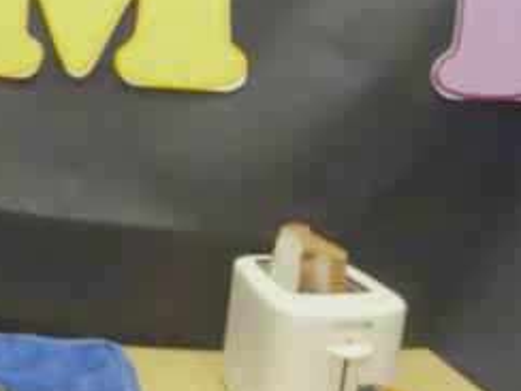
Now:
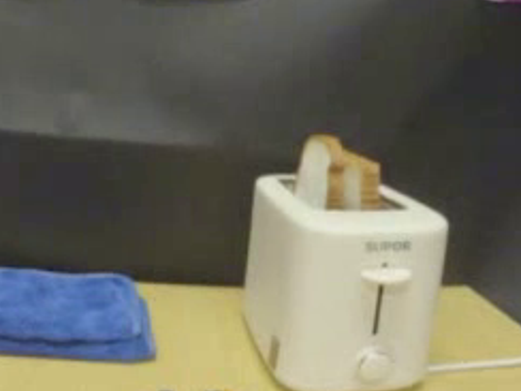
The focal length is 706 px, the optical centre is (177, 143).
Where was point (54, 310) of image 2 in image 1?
[53, 374]
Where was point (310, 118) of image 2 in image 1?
[283, 205]
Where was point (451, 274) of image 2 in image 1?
[409, 343]
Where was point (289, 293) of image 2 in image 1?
[264, 364]
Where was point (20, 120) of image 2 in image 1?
[17, 199]
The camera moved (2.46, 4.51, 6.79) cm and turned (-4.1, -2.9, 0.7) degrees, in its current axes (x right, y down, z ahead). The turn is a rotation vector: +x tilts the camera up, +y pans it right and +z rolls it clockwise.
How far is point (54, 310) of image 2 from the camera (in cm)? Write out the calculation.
Same point in image 1: (53, 374)
Lens distortion: too large to triangulate
Depth ≈ 63.8 cm
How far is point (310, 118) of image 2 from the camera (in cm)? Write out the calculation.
Same point in image 1: (283, 205)
Lens distortion: too large to triangulate
Depth ≈ 70.0 cm
